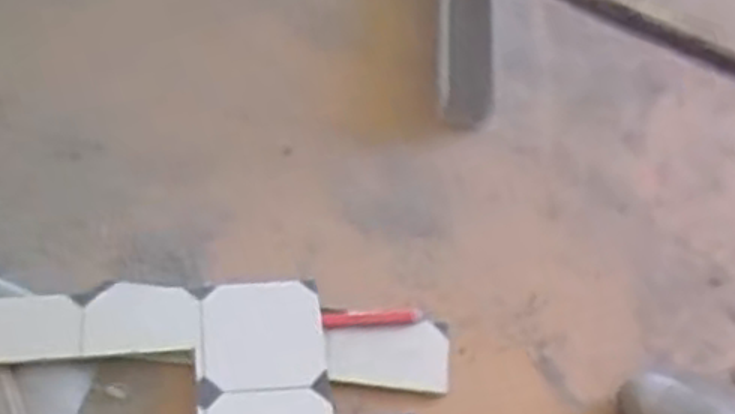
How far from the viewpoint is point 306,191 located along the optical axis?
120.2 centimetres

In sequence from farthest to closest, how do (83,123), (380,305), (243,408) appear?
(83,123) → (380,305) → (243,408)

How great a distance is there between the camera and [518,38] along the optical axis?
129.1 centimetres

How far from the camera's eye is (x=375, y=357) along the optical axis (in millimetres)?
1123

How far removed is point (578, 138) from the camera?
1294 millimetres

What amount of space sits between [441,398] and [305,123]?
416 millimetres

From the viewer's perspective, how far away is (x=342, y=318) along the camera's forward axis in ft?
3.702

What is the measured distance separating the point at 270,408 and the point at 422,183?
0.354 metres

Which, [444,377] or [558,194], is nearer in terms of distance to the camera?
[444,377]

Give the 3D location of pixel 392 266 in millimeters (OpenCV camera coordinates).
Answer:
(28, 71, 1165)

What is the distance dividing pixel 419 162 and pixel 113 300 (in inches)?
16.59

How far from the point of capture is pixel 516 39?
4.229 feet

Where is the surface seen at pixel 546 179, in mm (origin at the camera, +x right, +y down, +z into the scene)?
(225, -35, 1260)

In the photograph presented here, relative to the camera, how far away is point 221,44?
1433 millimetres

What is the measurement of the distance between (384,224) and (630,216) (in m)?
0.313

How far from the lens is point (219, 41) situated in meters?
1.429

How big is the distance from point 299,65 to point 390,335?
0.523 meters

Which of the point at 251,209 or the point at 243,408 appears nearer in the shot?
the point at 243,408

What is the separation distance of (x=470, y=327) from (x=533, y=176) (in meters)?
0.235

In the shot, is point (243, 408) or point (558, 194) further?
point (558, 194)

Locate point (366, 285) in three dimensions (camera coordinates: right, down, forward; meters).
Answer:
(-0.002, 0.094, 1.147)

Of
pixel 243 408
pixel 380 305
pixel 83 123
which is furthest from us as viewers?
pixel 83 123

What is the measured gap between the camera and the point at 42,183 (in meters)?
1.195
